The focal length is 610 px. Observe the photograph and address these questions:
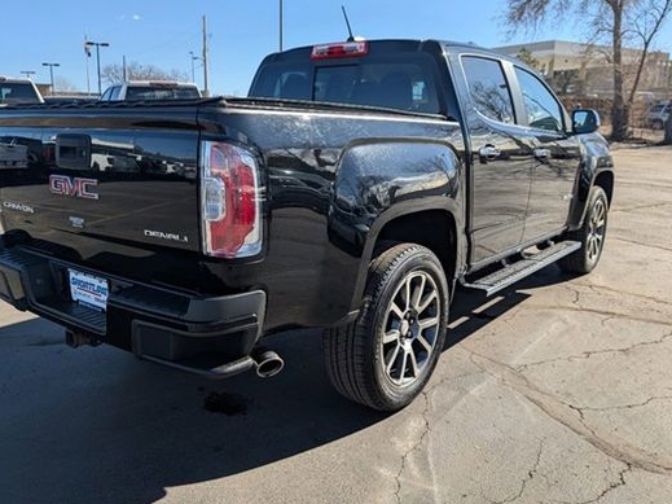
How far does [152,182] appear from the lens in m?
2.52

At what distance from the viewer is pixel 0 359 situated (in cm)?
395

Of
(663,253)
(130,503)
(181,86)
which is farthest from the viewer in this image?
(181,86)

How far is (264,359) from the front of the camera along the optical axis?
2589 mm

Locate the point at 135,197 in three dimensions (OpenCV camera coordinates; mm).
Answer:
(-863, -234, 2603)

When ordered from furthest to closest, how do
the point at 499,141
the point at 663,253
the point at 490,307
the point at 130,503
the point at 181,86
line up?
1. the point at 181,86
2. the point at 663,253
3. the point at 490,307
4. the point at 499,141
5. the point at 130,503

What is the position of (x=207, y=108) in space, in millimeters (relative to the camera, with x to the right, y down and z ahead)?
(-497, -558, 2355)

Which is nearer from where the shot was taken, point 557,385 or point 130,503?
point 130,503

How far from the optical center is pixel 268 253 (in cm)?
248

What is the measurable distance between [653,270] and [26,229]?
6.04 meters

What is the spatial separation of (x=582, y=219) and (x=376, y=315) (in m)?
3.61

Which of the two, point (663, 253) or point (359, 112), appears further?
point (663, 253)

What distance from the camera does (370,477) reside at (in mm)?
2877

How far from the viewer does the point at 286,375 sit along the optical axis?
3887mm

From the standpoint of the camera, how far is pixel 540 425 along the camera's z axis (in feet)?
11.1

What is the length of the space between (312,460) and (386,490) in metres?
0.40

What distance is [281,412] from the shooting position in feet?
11.2

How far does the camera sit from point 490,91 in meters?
4.35

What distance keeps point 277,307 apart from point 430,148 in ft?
4.43

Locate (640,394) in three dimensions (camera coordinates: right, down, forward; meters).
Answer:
(1.82, 0.85, 3.79)

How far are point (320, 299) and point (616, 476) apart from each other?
1.63 meters

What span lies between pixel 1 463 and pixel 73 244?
1.07 metres
